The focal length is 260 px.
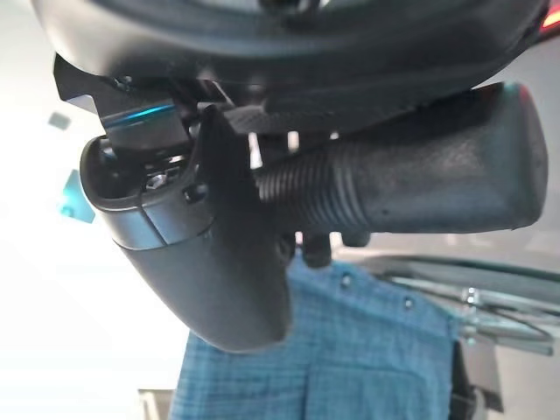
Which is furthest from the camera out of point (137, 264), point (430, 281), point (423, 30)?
point (430, 281)

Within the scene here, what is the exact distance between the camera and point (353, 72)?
5.0 centimetres

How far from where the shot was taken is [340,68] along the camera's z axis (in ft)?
0.159

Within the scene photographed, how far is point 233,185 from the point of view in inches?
2.57

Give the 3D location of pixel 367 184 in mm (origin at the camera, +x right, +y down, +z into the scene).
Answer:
(22, -8, 65)

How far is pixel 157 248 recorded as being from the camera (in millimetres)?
63

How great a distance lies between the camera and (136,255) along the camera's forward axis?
6.5cm

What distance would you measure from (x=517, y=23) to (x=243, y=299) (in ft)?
0.272

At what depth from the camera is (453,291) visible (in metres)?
0.260

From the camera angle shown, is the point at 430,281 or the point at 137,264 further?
the point at 430,281

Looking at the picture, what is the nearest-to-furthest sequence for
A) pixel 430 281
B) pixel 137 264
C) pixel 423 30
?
1. pixel 423 30
2. pixel 137 264
3. pixel 430 281

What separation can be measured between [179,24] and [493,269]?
0.992ft

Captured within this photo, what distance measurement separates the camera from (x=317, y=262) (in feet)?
0.435

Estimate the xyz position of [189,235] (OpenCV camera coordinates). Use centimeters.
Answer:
(-2.1, 0.4, 6.1)

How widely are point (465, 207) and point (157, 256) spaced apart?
0.074 metres

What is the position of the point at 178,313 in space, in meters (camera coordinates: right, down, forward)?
(-0.030, 0.029, 0.079)

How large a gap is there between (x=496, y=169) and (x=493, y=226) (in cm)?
1.9

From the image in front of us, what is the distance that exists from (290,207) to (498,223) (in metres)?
0.052

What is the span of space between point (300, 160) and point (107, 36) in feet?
0.162

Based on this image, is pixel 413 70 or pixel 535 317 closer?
pixel 413 70

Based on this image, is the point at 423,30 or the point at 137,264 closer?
the point at 423,30

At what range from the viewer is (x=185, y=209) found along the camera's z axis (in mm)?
58

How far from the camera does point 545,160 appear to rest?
0.060 m
